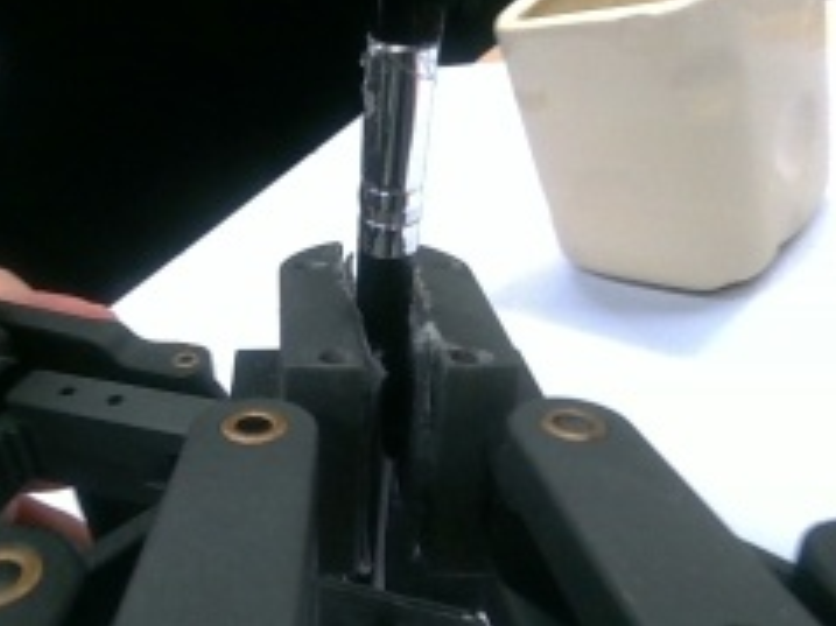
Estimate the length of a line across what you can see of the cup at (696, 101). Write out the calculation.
Actual size ~ 9.8 cm
Edge pixels: (521, 106), (825, 98)
Size in pixels = sqrt((825 - 521)**2 + (106 - 98)**2) = 304 px
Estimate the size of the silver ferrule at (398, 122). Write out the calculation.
Actual size ~ 2.5 cm
Edge pixels: (393, 257), (401, 48)
Size in pixels = sqrt((401 - 393)**2 + (257 - 48)**2) = 209 px
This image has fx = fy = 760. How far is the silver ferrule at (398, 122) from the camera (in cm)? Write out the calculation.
Distance from the camera = focal length * actual size / size in pixels = 760 * 2.5 / 209 = 9.1 cm
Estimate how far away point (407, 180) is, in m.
0.09
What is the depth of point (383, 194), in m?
0.09
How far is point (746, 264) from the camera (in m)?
0.26
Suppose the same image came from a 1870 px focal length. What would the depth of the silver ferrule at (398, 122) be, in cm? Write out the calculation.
Distance from the camera = focal length * actual size / size in pixels = 1870 * 2.5 / 209 = 22.4 cm
